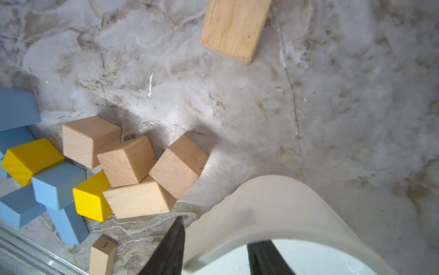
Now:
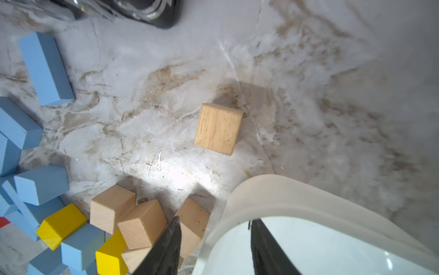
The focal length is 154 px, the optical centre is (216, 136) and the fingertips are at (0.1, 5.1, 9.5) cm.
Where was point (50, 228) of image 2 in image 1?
[17, 160]
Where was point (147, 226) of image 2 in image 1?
[133, 160]
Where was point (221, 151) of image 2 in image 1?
[236, 54]
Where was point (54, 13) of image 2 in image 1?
out of view
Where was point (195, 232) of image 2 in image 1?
[191, 167]
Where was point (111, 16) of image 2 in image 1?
out of view
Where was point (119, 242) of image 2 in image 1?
[102, 181]
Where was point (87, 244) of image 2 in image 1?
[65, 182]
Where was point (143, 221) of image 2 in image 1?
[128, 154]
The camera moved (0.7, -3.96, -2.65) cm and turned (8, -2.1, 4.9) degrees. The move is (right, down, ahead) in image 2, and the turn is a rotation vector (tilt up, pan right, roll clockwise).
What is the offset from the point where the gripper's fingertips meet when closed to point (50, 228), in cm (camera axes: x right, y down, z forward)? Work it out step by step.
Same point in image 1: (17, 160)
Lens distortion: small, but non-square pixels can throw off triangulation
Depth ≈ 17.6 cm
Right of the camera ≈ -19.0 cm
Down from the camera ≈ 9.8 cm
From the fingertips = (right, down, depth) − fingertips = (-19.0, 9.8, 17.6) − (0.1, 5.1, 9.5) = (-19.1, 4.7, 8.1) cm
Would the fingertips close on that exact spot? no
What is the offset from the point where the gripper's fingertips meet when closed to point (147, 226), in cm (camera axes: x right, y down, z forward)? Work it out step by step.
Same point in image 1: (133, 160)
Lens distortion: small, but non-square pixels can throw off triangulation
Depth ≈ 14.6 cm
Right of the camera ≈ -6.6 cm
Down from the camera ≈ 7.9 cm
From the fingertips = (right, down, depth) − fingertips = (-6.6, 7.9, 14.6) − (0.1, 5.1, 9.5) = (-6.7, 2.8, 5.1) cm
Would the fingertips close on that exact spot? no
